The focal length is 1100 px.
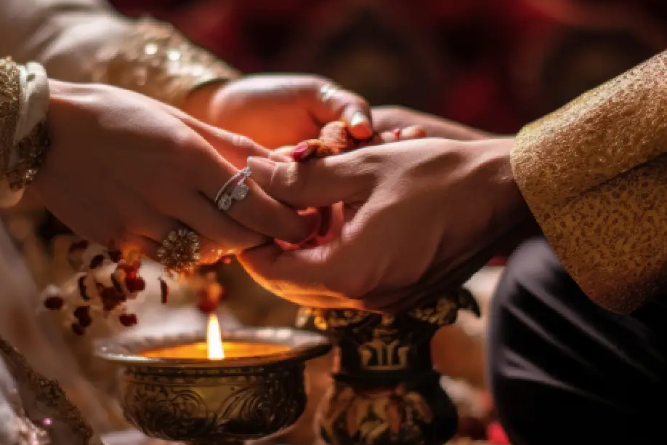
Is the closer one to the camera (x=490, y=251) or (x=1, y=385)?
(x=1, y=385)

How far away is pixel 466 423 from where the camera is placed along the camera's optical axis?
1.16 metres

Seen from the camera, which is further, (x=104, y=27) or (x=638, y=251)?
(x=104, y=27)

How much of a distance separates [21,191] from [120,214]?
7cm

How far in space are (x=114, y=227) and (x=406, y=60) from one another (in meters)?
2.28

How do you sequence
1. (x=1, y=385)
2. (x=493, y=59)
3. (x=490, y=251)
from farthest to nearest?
(x=493, y=59), (x=490, y=251), (x=1, y=385)

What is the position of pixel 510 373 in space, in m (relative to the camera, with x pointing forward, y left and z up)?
(0.88, -0.14, -0.12)

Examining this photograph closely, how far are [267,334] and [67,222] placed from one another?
0.58 ft

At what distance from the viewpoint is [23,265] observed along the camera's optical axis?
1.02m

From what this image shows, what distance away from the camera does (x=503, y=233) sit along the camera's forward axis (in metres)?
0.82

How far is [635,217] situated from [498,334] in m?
0.19

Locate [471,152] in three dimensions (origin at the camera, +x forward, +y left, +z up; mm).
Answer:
(810, -102, 52)

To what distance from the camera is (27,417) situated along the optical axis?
0.70 m

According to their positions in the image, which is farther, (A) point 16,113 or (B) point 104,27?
(B) point 104,27

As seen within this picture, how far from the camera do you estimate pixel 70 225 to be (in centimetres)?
81

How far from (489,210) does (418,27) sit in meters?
2.32

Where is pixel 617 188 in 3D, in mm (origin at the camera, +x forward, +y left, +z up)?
(774, -199, 24)

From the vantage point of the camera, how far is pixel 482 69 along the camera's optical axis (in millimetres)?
3145

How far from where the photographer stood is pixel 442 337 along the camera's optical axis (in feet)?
4.21

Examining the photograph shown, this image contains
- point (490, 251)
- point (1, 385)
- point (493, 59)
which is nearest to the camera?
point (1, 385)

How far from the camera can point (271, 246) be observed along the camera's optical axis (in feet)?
2.70

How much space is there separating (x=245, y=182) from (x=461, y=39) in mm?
2449

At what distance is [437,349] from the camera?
1.30 m
